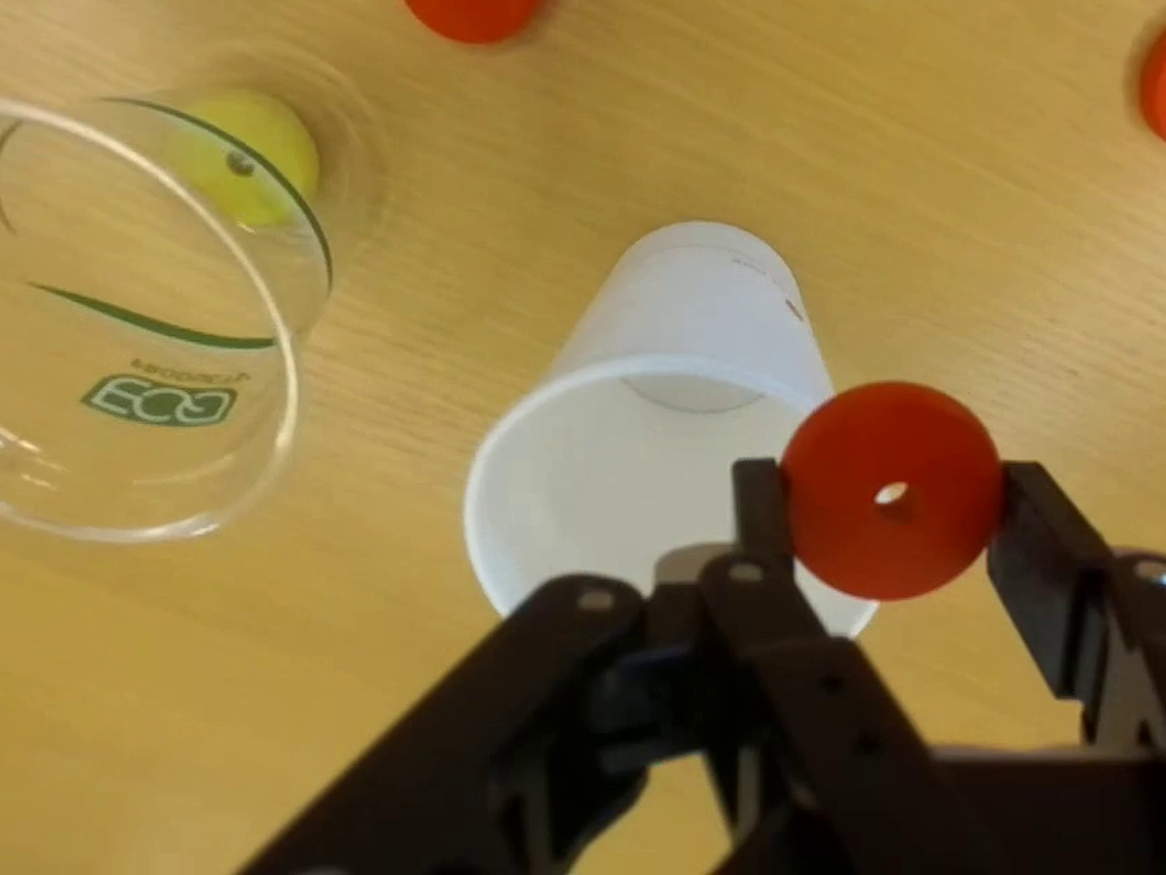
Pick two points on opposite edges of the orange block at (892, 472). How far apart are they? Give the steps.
Physical size ≈ 3.6 cm
Endpoints: (880, 382), (910, 598)
Size in pixels = √((910 − 880)² + (598 − 382)²) = 218 px
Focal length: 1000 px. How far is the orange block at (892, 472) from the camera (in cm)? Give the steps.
Distance = focal length × physical size ÷ size in pixels = 1000 × 3.6 ÷ 218 = 16.5 cm
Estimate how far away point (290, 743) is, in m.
0.415
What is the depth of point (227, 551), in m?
0.361
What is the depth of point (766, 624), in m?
0.114
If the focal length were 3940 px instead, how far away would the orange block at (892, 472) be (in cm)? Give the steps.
Distance = focal length × physical size ÷ size in pixels = 3940 × 3.6 ÷ 218 = 65.1 cm
